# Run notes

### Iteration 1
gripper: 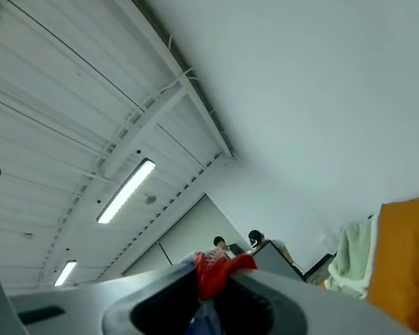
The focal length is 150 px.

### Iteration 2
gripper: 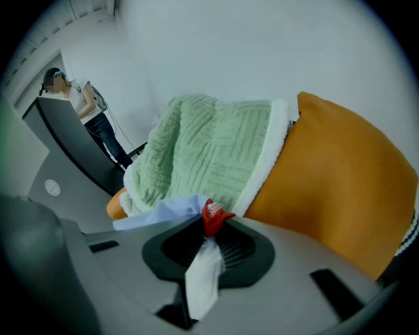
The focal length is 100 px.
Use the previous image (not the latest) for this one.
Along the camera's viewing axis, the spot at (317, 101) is 0.61 meters out.
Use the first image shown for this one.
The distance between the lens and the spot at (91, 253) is 2.13 meters.
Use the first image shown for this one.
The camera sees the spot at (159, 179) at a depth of 2.30 meters.
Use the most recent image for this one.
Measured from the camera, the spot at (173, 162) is 0.22 meters away.
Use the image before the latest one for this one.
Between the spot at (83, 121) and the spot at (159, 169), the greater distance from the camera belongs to the spot at (159, 169).
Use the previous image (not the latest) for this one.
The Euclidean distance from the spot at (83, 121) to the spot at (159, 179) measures 1.33 meters.
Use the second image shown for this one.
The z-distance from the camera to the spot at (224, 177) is 0.17 meters.
